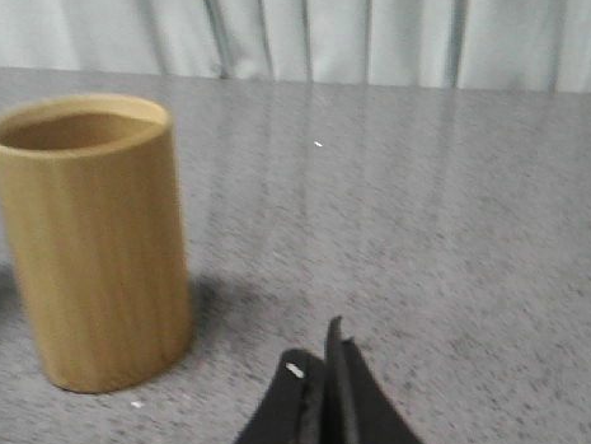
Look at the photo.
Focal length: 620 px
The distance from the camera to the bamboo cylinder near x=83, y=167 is 26 cm.
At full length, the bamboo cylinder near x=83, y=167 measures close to 15 cm.
